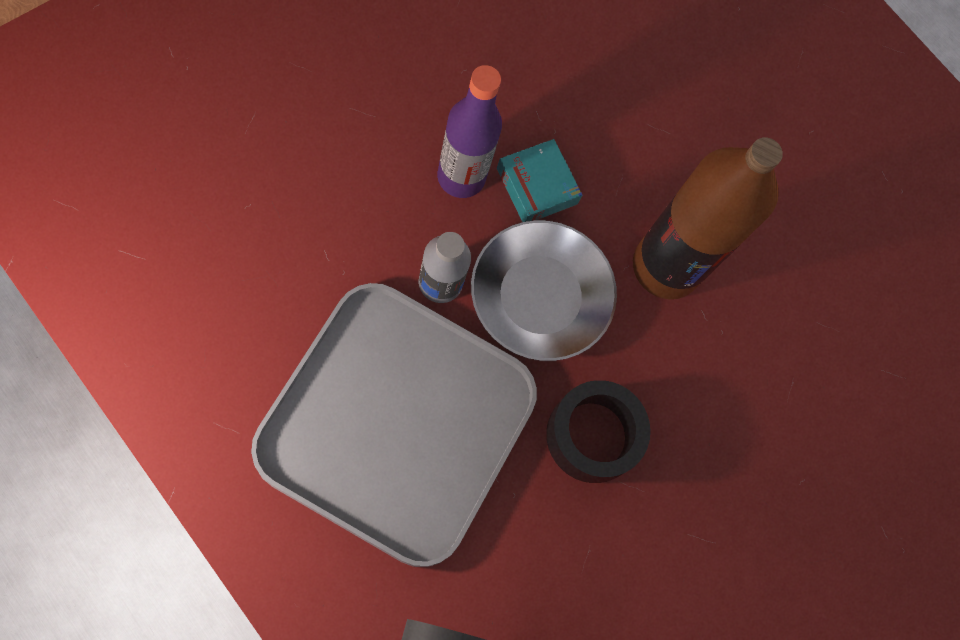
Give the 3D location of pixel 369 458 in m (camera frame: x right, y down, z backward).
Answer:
(-0.123, 0.154, -1.129)

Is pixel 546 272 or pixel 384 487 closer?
pixel 384 487

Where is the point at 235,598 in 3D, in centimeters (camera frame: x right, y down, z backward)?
(-25.8, 29.4, -107.2)

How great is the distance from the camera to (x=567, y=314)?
120.7 centimetres

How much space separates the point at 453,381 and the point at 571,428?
0.480 ft

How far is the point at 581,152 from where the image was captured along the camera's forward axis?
1.28 m

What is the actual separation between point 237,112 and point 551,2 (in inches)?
17.07

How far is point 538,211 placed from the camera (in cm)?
121.3

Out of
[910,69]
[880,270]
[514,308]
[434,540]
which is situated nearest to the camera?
[434,540]

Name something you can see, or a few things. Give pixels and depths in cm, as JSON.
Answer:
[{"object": "box", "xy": [539, 181], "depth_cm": 122.4}]

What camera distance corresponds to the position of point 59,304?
1.14 metres

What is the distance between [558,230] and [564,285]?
0.07 m

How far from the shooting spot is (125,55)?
1.24 m

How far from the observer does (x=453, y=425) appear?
3.779ft

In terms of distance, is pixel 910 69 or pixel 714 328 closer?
pixel 714 328

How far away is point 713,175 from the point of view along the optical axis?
100.0 cm

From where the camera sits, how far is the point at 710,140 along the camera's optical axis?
1304 millimetres

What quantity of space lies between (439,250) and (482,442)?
0.23 meters
